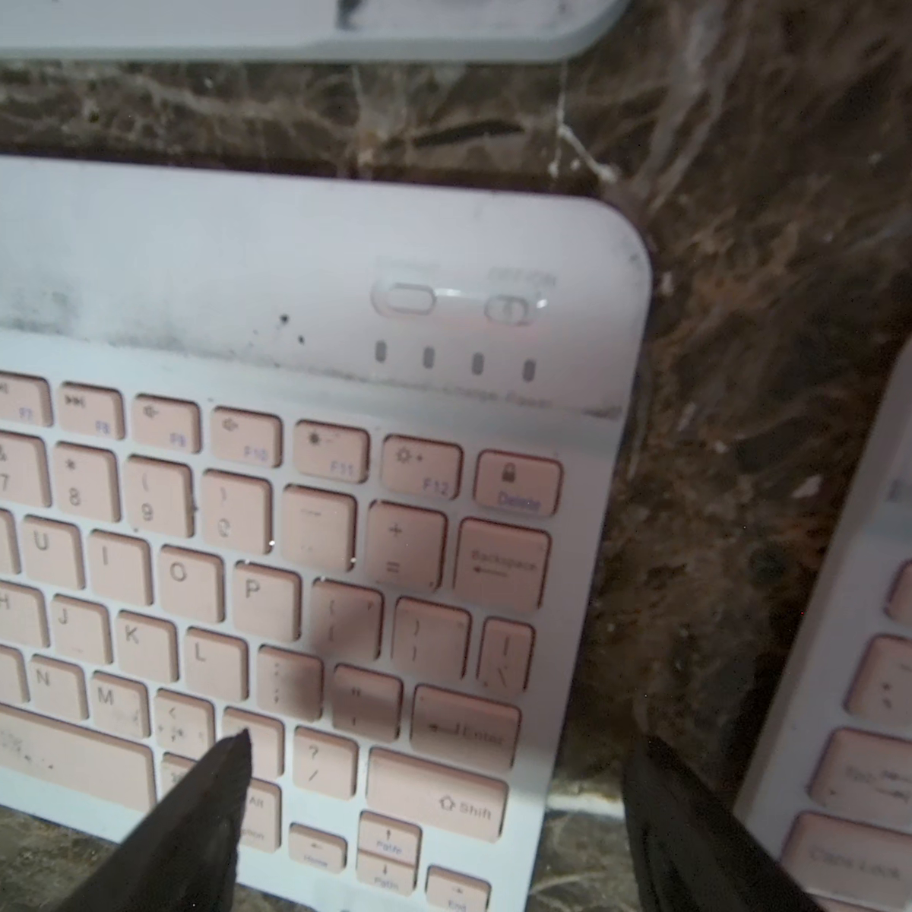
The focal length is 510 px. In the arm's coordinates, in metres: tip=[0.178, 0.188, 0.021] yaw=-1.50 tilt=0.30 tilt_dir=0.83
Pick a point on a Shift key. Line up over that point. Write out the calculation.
Shift key: pixel (422, 793)
Where the gripper would land: (443, 735)
Gap right in the picture ≈ -0.004 m
Gap up in the picture ≈ -0.014 m
Picture right, in the arm's axes = (cos(yaw), sin(yaw)) = (cos(-1.50), sin(-1.50)) = (0.071, -0.997)
Picture up, in the arm's axes = (-sin(yaw), cos(yaw)) = (0.997, 0.071)
Move = gap right * picture right + gap up * picture up = -0.004 * (0.071, -0.997) + (-0.014) * (0.997, 0.071) = (-0.014, 0.003) m
Target = tip + move = (0.178, 0.188) + (-0.014, 0.003) = (0.164, 0.191) m
Length of the move = sqrt((-0.014)^2 + 0.003^2) = 0.014 m
Already lined up (within 0.02 m)? 0.014 < 0.02, so yes
